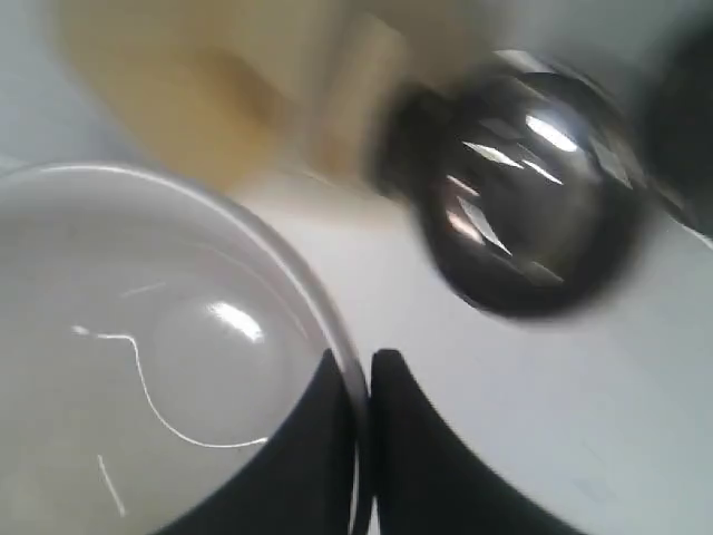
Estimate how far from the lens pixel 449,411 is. approx. 33.5 cm
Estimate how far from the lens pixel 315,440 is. approx. 8.1 cm
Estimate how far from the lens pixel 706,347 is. approx. 26.4 cm
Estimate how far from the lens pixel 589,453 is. approx. 28.9 cm
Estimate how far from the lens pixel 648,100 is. approx. 28.2 cm
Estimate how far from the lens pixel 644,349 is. approx. 27.9 cm
